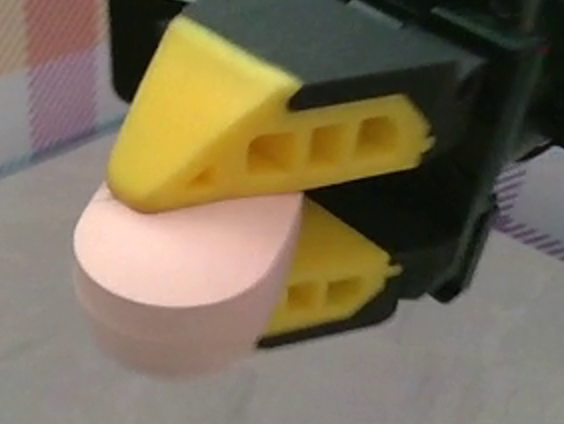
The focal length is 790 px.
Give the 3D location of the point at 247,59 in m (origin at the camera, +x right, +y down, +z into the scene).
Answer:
(-0.007, -0.029, 0.152)

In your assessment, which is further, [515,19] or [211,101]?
[515,19]

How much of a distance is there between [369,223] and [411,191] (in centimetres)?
1.7

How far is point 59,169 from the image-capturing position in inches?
28.45

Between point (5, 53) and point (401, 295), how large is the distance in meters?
0.58

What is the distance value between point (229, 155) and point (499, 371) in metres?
0.48

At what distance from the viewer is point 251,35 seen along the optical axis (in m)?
0.16

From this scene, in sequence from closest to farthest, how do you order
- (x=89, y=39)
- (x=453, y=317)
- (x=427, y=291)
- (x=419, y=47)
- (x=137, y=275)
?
1. (x=137, y=275)
2. (x=419, y=47)
3. (x=427, y=291)
4. (x=453, y=317)
5. (x=89, y=39)

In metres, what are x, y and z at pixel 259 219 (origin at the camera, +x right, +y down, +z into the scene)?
(-0.005, 0.001, 0.154)

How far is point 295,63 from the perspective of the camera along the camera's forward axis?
153 mm

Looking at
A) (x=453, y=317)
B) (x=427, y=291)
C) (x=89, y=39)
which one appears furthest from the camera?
(x=89, y=39)

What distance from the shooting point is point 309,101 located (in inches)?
5.89

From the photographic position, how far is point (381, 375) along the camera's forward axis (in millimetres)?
554

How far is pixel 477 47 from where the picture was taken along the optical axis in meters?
0.17

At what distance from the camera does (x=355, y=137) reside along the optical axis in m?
0.16

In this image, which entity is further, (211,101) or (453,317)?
(453,317)

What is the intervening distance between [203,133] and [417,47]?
0.05 meters

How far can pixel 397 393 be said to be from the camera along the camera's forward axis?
0.54 metres

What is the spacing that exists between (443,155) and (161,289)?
8.6cm

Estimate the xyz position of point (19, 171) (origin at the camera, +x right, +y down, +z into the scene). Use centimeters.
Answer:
(-25.7, -4.0, 75.2)

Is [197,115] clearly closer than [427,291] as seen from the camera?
Yes

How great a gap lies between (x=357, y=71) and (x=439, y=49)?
22 millimetres

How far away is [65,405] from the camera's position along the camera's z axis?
1.581ft
